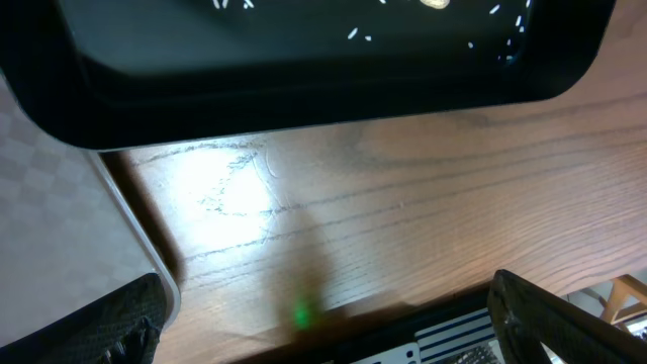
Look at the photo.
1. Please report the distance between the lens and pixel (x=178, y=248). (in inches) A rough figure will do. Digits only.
9
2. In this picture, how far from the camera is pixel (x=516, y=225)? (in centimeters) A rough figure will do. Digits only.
29
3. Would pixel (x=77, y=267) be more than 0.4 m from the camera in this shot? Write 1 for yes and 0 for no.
0
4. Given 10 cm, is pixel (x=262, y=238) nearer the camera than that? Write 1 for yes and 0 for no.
0
